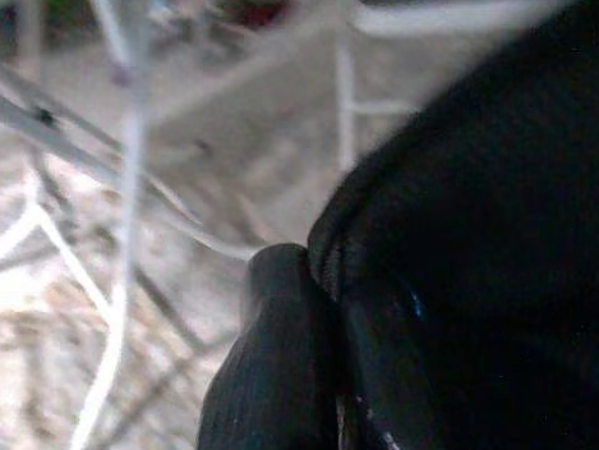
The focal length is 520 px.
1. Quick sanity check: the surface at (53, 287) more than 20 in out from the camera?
Yes
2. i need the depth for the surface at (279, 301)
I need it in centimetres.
The camera is 7.3 cm from the surface at (279, 301).
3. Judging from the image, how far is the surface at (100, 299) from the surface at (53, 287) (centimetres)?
The distance is about 21.4 cm.
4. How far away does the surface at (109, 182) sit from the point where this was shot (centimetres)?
I'd estimate 68.0 cm.
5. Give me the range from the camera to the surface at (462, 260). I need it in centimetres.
That's 8.3 cm.
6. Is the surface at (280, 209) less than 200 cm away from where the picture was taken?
Yes
